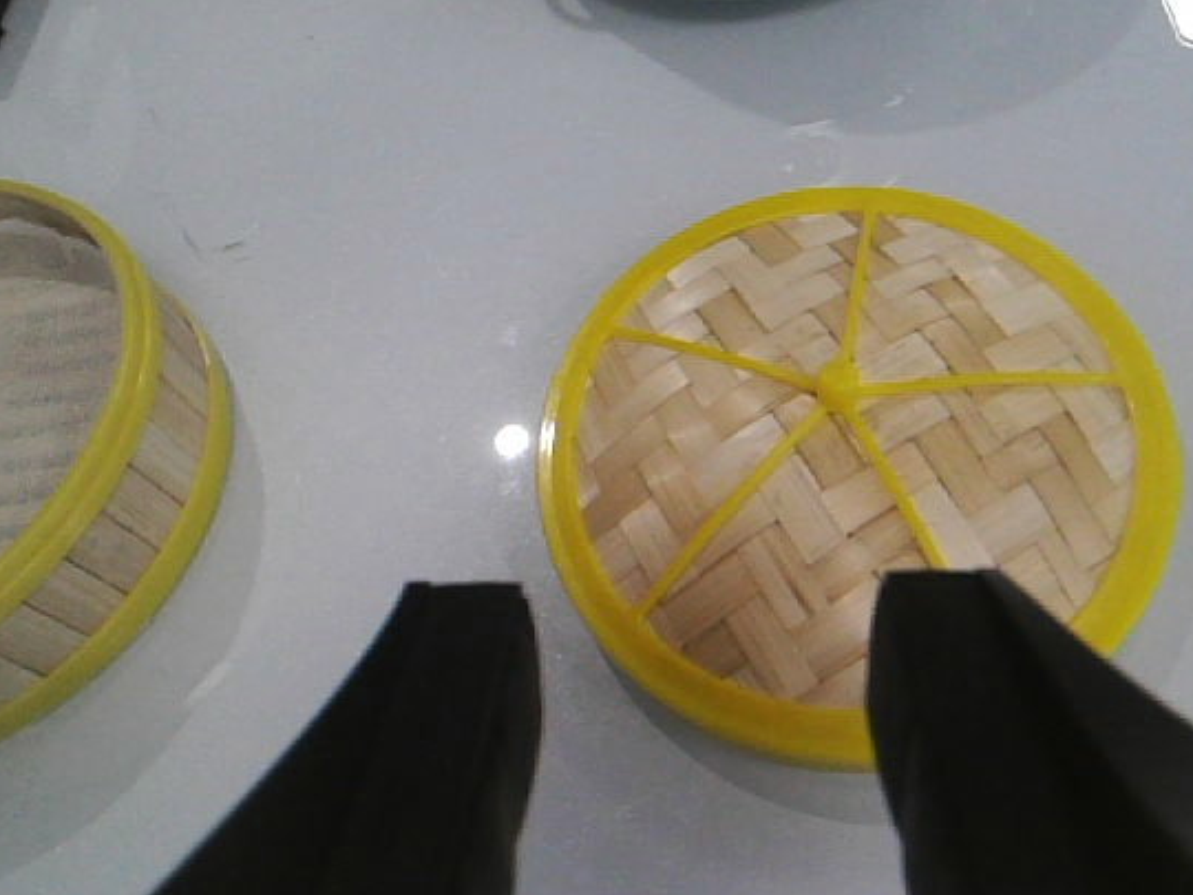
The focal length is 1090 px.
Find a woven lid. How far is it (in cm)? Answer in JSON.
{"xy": [840, 387], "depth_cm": 36.8}
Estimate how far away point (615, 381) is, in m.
0.405
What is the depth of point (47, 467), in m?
0.405
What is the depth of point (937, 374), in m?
0.374
